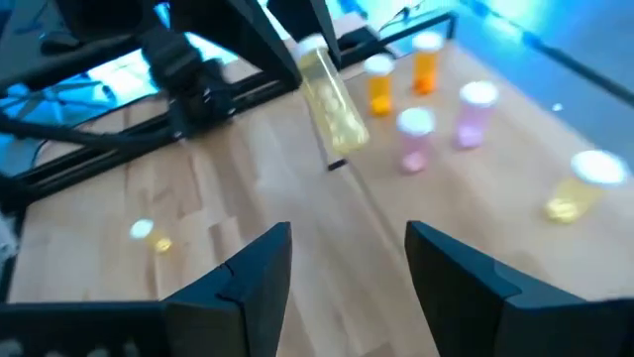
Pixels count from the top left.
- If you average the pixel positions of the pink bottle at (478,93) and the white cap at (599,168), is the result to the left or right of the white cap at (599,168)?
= left
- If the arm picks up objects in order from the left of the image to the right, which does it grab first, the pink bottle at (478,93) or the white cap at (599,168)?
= the pink bottle
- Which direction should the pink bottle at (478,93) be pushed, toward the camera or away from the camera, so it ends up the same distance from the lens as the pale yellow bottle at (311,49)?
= toward the camera
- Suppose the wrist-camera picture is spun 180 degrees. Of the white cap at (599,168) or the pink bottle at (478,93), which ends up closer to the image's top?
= the white cap
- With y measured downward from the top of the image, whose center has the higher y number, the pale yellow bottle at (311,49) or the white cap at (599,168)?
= the white cap
